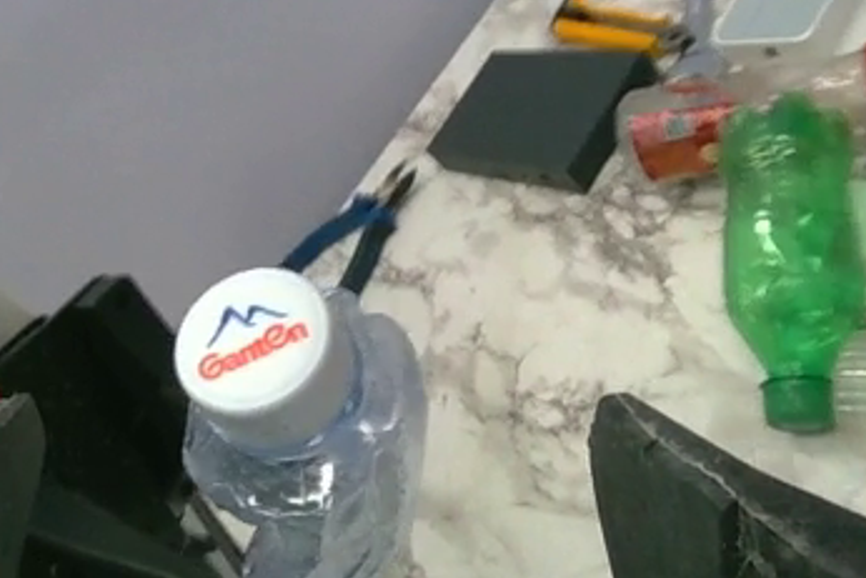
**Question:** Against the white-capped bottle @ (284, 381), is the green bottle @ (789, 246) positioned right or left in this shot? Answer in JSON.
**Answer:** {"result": "right"}

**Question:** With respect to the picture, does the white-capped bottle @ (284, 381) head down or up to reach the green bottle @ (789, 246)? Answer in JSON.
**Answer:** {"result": "up"}

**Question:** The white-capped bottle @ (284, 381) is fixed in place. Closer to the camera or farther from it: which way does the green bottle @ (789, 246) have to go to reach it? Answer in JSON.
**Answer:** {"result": "closer"}

